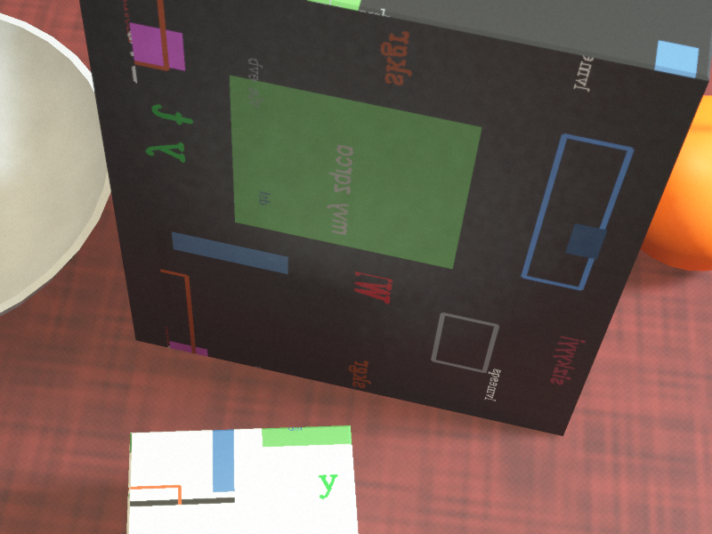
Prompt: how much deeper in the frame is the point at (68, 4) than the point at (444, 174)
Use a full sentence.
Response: The difference in camera distance, the point at (68, 4) minus the point at (444, 174), is 21.0cm.

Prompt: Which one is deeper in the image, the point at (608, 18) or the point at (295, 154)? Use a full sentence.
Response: Comparing the point at (608, 18) and the point at (295, 154), the more distant object is the point at (295, 154).

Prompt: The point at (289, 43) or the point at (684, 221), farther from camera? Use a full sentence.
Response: Out of the point at (289, 43) and the point at (684, 221), the one further from the camera is the point at (684, 221).

